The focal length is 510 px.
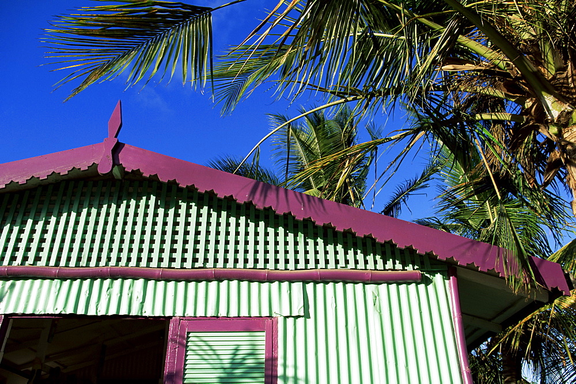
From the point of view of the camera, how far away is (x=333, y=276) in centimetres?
571

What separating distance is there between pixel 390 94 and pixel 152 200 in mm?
3009

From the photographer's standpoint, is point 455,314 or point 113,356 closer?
point 455,314

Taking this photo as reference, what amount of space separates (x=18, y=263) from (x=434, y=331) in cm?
460

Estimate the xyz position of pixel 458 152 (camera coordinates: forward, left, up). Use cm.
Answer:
(609, -204, 47)

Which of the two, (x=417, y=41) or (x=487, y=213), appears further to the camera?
(x=487, y=213)

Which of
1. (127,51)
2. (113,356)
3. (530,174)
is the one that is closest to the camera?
(127,51)

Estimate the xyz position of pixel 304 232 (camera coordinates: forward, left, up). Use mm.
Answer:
(6000, -200, -471)

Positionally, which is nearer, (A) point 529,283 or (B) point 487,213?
(A) point 529,283

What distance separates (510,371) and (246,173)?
8143mm

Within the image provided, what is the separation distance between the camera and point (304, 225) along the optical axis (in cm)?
603

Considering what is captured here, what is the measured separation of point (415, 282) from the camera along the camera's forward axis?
5773 mm

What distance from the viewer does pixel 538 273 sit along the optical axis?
5.49 m

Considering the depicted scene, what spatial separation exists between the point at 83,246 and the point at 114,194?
722 millimetres

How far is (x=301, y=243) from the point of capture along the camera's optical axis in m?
5.92

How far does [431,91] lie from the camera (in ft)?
20.8

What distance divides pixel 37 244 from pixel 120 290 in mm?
1137

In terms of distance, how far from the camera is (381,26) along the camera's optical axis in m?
5.34

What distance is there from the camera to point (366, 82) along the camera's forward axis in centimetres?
552

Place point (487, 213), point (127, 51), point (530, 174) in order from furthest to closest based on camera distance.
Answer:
point (487, 213)
point (530, 174)
point (127, 51)

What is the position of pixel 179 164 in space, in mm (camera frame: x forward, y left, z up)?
(5949, 1267, 326)

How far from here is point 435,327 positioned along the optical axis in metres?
5.52

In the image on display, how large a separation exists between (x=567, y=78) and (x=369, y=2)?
2378mm
